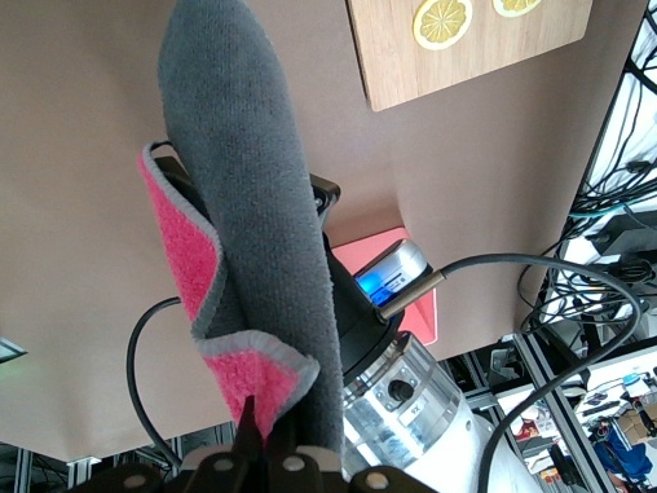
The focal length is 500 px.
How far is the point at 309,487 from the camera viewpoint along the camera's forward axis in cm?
10.9

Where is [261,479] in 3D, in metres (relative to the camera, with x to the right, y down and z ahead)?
(-0.017, 0.059, 0.127)

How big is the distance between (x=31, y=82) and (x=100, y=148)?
9.7 centimetres

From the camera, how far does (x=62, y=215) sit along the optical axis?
58.9cm

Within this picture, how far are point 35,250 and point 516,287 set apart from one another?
3.023 feet

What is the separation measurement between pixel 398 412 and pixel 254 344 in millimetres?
175

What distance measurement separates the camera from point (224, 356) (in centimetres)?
15.0

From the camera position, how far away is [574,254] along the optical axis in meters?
1.062

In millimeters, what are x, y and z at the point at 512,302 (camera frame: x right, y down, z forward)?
(419, 126, 1168)

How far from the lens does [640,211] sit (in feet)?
3.175

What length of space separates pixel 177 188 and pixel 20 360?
83.3 centimetres

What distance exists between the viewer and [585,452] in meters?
1.170

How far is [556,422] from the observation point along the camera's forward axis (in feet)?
4.036

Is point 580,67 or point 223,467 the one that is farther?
point 580,67

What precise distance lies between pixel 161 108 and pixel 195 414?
0.949 metres

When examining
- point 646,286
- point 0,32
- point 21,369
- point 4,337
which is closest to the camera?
point 0,32

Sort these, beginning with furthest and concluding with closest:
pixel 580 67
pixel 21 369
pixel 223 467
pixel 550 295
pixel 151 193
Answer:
pixel 550 295
pixel 21 369
pixel 580 67
pixel 151 193
pixel 223 467

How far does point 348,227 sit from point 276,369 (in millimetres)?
629

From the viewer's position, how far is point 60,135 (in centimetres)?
49.7

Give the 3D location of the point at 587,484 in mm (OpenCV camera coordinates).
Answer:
(576, 530, 1152)

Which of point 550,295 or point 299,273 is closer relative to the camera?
point 299,273

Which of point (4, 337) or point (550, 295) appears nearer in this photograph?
point (4, 337)

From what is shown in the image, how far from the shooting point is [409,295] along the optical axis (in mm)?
316
